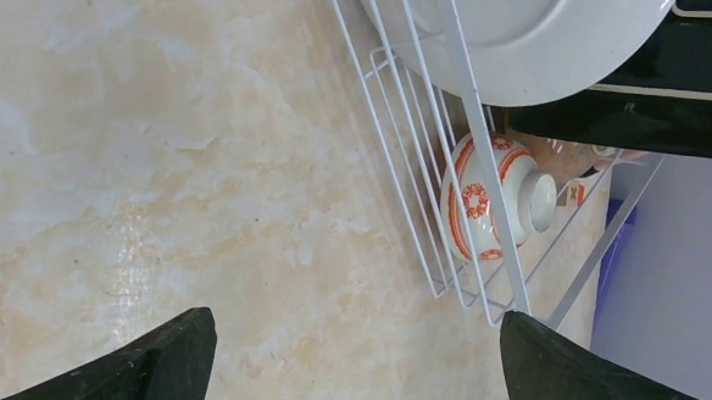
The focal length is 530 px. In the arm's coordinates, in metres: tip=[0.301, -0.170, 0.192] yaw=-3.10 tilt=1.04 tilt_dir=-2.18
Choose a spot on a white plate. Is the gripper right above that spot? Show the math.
White plate: at (558, 20)
Spot straight below the gripper: (111, 267)
Gap right in the image ≈ 0.163 m
Gap up in the image ≈ 0.125 m
Image right, in the arm's axes = (cos(yaw), sin(yaw)) = (cos(-3.10), sin(-3.10)) = (-0.999, -0.042)
Image up, in the arm's axes = (-sin(yaw), cos(yaw)) = (0.042, -0.999)
Move = gap right * image right + gap up * image up = 0.163 * (-0.999, -0.042) + 0.125 * (0.042, -0.999) = (-0.158, -0.132) m
Target = tip + move = (0.301, -0.170) + (-0.158, -0.132) = (0.143, -0.302) m
Length of the move = sqrt((-0.158)^2 + (-0.132)^2) = 0.206 m
Lined up (within 0.02 m)? 0.206 >= 0.02, so no
